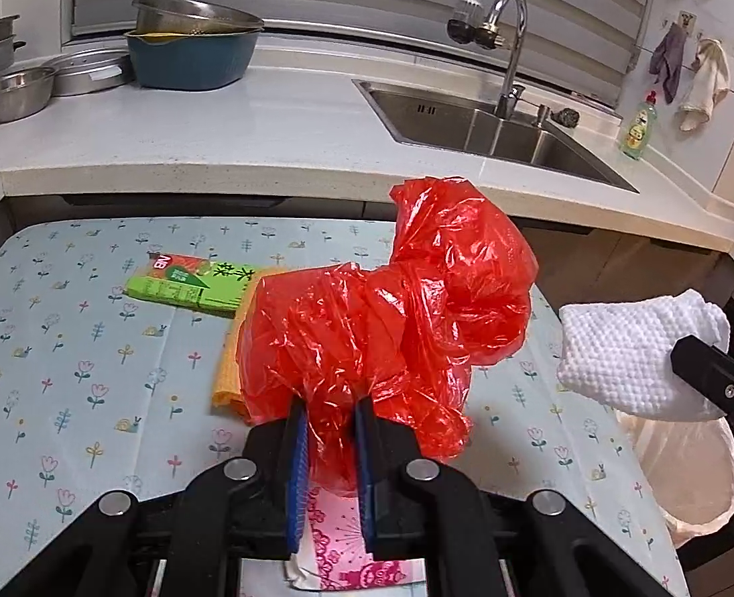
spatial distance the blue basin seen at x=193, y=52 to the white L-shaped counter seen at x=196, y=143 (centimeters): 26.7
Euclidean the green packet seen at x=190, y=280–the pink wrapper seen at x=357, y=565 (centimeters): 28.3
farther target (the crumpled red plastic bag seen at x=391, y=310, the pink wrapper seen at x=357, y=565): pink wrapper
